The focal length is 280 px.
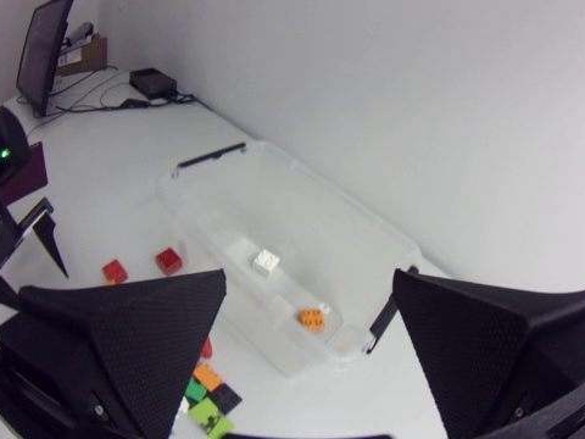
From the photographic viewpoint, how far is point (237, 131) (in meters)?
0.78

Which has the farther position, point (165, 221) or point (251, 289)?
point (165, 221)

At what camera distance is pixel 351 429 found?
28.5 centimetres

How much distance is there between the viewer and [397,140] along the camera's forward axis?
518 millimetres

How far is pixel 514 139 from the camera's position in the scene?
360 mm

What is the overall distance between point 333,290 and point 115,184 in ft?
1.60

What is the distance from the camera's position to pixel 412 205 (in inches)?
21.84

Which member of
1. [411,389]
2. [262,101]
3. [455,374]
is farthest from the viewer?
[262,101]

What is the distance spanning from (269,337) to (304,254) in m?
0.16

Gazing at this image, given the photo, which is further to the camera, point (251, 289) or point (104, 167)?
point (104, 167)

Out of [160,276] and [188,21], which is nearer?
[160,276]

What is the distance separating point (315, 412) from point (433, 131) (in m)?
0.51

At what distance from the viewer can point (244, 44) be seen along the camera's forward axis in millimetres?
661

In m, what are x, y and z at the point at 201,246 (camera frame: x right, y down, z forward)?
(-0.085, 0.026, 0.251)

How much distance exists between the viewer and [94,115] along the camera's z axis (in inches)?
27.01

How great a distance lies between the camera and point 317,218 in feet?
1.25

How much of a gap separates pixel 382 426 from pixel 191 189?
1.352ft

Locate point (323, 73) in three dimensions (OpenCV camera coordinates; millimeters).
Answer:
(66, -326, 558)

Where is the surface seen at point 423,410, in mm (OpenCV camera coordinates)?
(189, 293, 311)

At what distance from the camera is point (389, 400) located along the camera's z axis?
0.32 m

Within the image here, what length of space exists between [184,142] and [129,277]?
1.389 ft

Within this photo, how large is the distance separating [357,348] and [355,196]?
1.568 ft

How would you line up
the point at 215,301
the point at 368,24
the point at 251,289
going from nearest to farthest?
the point at 215,301 < the point at 251,289 < the point at 368,24
